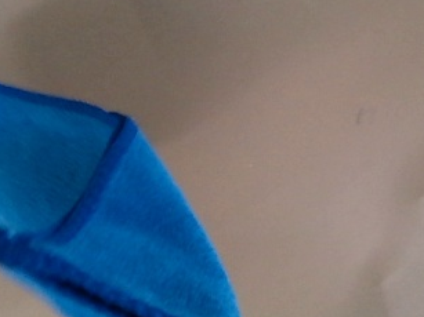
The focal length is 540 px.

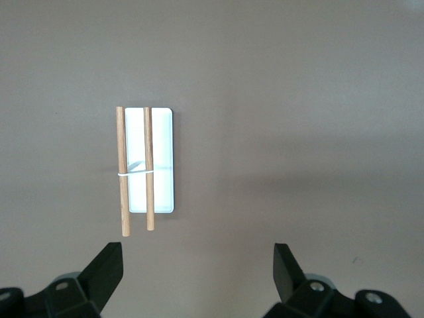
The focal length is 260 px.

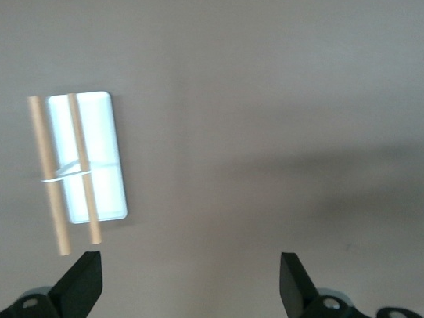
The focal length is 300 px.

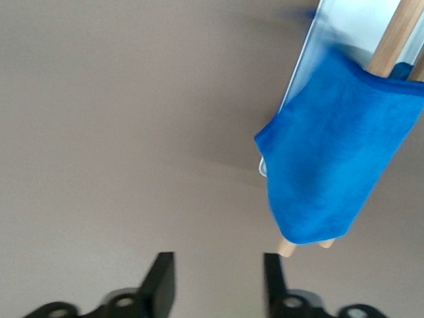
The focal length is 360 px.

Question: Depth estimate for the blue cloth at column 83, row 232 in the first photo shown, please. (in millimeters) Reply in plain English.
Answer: Maybe 144 mm.

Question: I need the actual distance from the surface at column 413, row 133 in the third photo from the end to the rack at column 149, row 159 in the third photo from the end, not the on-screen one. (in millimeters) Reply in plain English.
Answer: Just about 581 mm.

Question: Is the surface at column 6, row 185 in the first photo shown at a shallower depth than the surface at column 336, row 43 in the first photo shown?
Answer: Yes

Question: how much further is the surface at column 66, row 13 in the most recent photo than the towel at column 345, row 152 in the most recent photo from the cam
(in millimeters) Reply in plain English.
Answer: Around 116 mm deeper.

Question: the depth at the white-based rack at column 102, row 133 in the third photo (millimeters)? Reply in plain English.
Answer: Somewhere near 544 mm.

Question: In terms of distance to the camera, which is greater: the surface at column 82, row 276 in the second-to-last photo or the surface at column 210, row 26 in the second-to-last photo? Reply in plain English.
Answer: It's the surface at column 210, row 26 in the second-to-last photo.

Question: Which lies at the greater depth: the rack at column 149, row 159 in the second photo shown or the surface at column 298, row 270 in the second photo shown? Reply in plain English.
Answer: The rack at column 149, row 159 in the second photo shown sits farther back.

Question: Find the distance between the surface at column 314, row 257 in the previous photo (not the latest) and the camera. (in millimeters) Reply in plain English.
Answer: About 633 mm.

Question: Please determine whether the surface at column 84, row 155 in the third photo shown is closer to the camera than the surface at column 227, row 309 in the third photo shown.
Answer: Yes

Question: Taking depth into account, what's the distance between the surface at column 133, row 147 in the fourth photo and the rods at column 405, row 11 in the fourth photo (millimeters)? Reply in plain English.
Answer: Around 316 mm, point to point.

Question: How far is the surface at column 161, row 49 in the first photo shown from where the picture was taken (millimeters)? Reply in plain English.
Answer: Estimated at 478 mm.

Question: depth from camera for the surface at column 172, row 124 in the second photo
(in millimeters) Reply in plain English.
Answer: About 570 mm from the camera.

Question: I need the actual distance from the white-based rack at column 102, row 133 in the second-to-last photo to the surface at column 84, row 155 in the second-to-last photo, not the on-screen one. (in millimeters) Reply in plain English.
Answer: Close to 101 mm.

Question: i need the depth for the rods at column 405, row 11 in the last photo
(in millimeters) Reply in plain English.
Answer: Roughly 204 mm.

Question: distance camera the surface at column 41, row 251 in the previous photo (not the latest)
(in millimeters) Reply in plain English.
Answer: About 584 mm.

